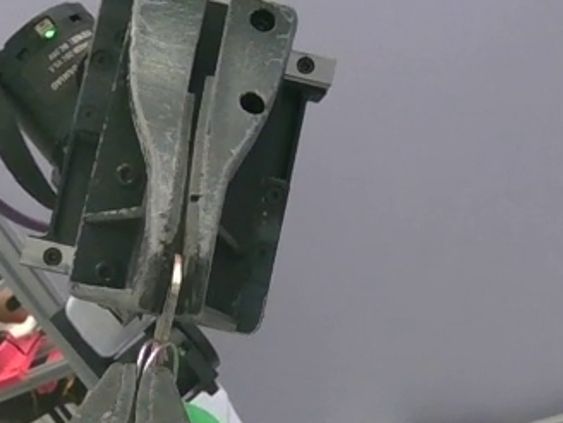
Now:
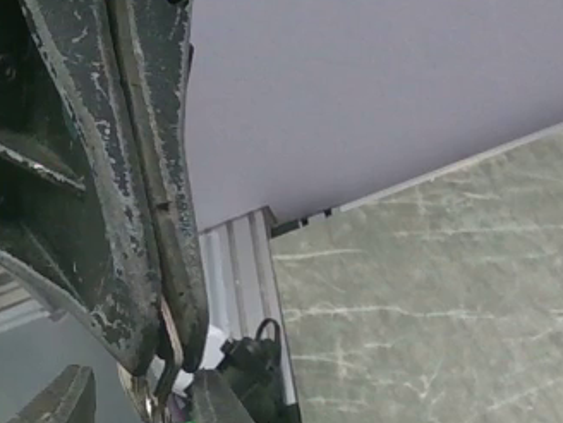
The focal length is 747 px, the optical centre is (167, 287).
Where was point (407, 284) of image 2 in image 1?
out of view
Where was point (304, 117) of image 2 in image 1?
[455, 339]
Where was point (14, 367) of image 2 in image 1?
out of view
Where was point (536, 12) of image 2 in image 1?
out of view
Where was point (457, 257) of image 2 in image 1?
out of view
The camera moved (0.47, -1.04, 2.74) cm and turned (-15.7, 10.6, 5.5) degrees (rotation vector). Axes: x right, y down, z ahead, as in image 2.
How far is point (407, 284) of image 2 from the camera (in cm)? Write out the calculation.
In image 1: out of view, so can't triangulate
Depth ≈ 77.8 cm
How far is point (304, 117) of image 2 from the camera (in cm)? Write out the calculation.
In image 1: (455, 339)
Lens distortion: small
With the camera's turn undone = (455, 339) rotated by (15.7, -10.6, -5.5) degrees = (303, 114)
Shift in y = 114 - 117 = -3 px, too small to triangulate
Depth ≈ 82.2 cm
